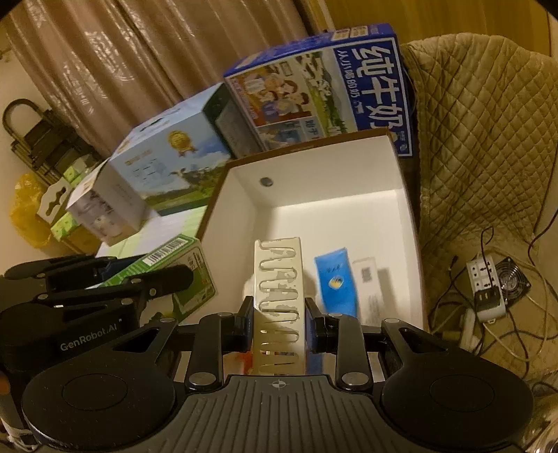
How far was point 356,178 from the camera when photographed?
0.369m

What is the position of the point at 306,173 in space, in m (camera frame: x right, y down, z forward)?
(0.041, -0.102, 0.378)

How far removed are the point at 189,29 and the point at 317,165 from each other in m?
1.180

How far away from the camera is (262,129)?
44.5 centimetres

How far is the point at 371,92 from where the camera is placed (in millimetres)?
324

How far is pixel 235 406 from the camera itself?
0.158 feet

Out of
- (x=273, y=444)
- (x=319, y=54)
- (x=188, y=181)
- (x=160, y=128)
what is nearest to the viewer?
(x=273, y=444)

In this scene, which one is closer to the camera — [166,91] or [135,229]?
[135,229]

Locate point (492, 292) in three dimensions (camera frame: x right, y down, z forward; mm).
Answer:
(437, 104, 393)

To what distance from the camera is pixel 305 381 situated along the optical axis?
0.189 ft

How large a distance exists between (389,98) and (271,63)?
184mm

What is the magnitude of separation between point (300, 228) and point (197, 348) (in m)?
0.345

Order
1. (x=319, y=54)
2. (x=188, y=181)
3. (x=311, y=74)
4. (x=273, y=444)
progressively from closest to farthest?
(x=273, y=444), (x=319, y=54), (x=311, y=74), (x=188, y=181)

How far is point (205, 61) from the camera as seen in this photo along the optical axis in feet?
3.472

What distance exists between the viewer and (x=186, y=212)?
1.862ft

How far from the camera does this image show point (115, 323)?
112 millimetres

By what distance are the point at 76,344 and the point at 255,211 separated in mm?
382

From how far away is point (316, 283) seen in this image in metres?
0.342

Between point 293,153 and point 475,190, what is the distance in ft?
1.419

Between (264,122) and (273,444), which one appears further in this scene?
(264,122)

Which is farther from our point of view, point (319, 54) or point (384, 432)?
point (319, 54)

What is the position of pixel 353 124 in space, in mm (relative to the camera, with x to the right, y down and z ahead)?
(122, -191, 383)

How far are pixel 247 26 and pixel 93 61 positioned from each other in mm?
953
